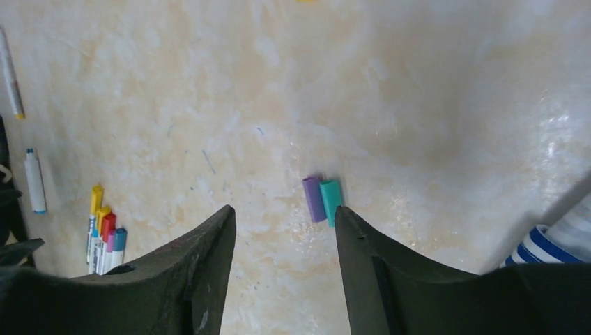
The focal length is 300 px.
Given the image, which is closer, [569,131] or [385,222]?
[569,131]

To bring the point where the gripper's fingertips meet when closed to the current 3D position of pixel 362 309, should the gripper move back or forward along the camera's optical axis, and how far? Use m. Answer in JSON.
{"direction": "back", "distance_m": 0.054}

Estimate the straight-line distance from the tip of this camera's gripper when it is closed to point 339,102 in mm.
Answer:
82

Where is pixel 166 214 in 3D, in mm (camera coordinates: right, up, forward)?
(-136, -47, 317)

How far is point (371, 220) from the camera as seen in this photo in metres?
0.196

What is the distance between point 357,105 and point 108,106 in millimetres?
288

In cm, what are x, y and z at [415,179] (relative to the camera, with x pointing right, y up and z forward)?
(7.0, -0.6, 17.6)

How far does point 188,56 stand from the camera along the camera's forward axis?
251mm

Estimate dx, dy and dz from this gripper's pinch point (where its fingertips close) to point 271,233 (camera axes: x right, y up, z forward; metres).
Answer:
(-0.016, -0.031, 0.096)

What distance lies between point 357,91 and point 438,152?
0.192 ft

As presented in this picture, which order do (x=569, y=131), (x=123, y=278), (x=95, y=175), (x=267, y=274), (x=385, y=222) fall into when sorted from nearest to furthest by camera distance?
(x=123, y=278), (x=569, y=131), (x=385, y=222), (x=267, y=274), (x=95, y=175)

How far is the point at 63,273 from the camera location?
52.3cm

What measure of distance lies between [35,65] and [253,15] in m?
0.379

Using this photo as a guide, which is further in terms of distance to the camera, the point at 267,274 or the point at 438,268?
the point at 267,274

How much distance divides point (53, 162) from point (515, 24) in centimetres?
55.6

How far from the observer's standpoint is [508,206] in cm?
15.5

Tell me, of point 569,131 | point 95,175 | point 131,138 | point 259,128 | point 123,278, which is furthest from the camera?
point 95,175

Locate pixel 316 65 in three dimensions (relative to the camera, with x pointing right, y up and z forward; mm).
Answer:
(14, 67, 194)

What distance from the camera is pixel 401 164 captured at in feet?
0.587

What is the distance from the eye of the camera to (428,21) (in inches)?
6.14

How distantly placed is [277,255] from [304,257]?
26mm

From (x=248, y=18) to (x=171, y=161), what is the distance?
15.5 centimetres

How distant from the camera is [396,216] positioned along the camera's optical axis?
0.187 meters

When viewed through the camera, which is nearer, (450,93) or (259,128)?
(450,93)

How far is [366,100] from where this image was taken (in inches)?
7.16

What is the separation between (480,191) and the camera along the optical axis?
6.30 inches

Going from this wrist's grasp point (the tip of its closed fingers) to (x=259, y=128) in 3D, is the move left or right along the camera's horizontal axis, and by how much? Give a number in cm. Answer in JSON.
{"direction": "left", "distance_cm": 2.3}
